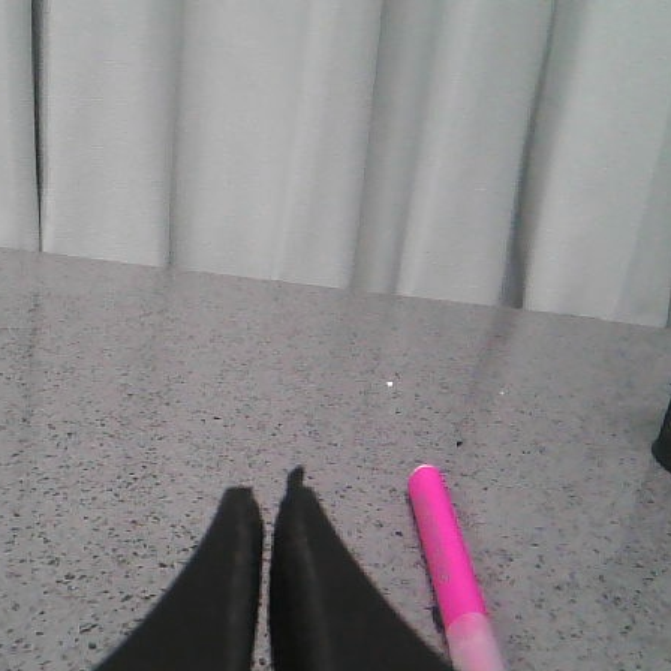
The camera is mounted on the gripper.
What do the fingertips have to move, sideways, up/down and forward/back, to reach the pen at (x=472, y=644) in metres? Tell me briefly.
Looks like 0.064 m to the right, 0.100 m down and 0.083 m forward.
